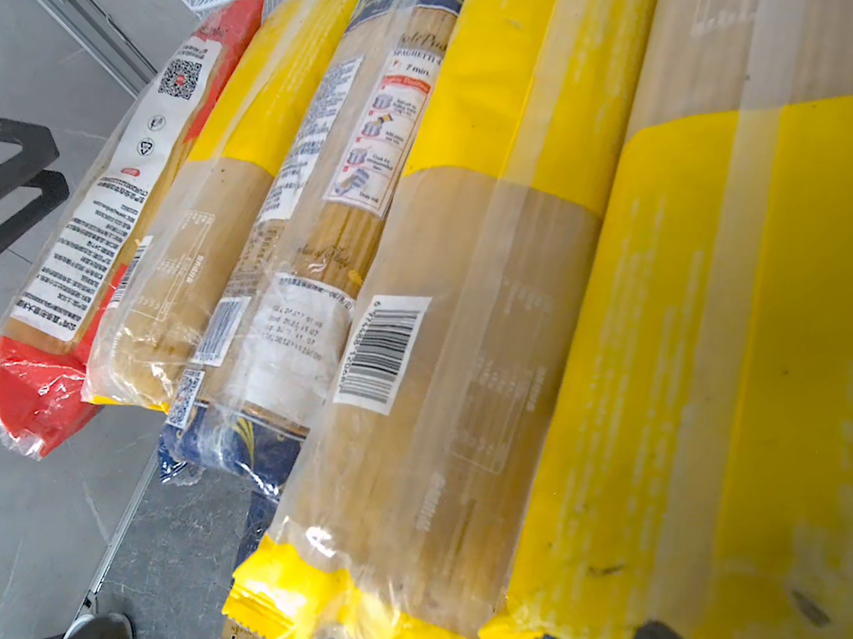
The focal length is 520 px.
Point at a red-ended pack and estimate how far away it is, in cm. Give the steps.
Pixel: (34, 372)
Opposite edges: (14, 449), (186, 40)
Size in pixels = sqrt((186 - 14)**2 + (449 - 40)**2) = 444 px
Actual size ~ 24.3 cm
Depth = focal length * actual size / size in pixels = 520 * 24.3 / 444 = 28.5 cm
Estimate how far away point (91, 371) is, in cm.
24.5
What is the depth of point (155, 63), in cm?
72.1
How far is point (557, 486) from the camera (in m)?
0.13
